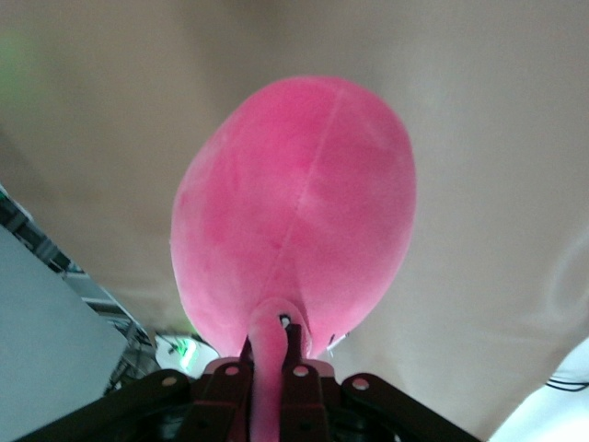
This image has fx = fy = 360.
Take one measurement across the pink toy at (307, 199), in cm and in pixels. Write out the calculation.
Actual size ≈ 16.3 cm
Edge pixels: (206, 340), (381, 99)
Size in the image = √((381 - 206)² + (340 - 99)²) = 298 px
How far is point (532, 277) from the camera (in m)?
0.615
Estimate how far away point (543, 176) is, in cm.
45.8
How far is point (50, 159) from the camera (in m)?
0.624
